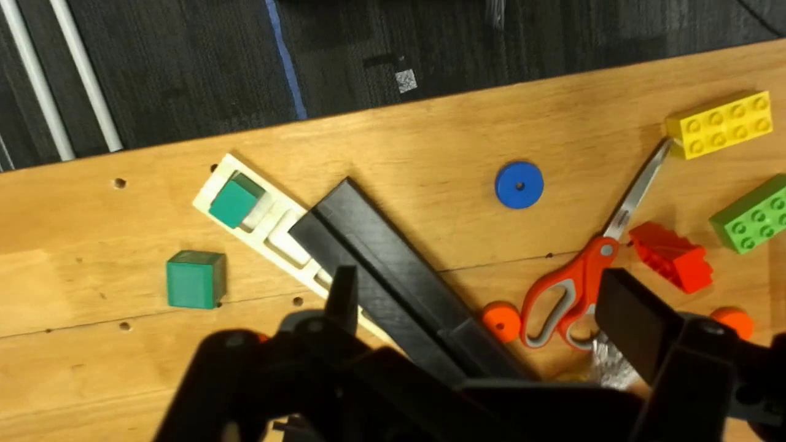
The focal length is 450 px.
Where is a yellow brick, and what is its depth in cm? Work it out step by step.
Position in the image: (718, 126)
Edge pixels: (716, 107), (728, 146)
Span in the image = √((728 − 716)² + (146 − 107)²) = 41 px
True span ≈ 3.2 cm
Depth = focal length × true span / span in the image = 450 × 3.2 / 41 = 35.1 cm
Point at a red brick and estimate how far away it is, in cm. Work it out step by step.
Position in the image: (672, 255)
Edge pixels: (635, 228), (711, 282)
Span in the image = √((711 − 635)² + (282 − 228)²) = 93 px
True span ≈ 7.0 cm
Depth = focal length × true span / span in the image = 450 × 7.0 / 93 = 33.9 cm
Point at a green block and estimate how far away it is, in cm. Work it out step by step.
Position in the image: (234, 202)
Edge pixels: (220, 221), (250, 180)
Span in the image = √((250 − 220)² + (221 − 180)²) = 51 px
True span ≈ 3.9 cm
Depth = focal length × true span / span in the image = 450 × 3.9 / 51 = 34.4 cm
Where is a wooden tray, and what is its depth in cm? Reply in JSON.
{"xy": [270, 214], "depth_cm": 36.9}
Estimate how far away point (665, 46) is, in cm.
119.5
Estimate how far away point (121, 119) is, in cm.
127.0
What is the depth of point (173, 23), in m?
1.192
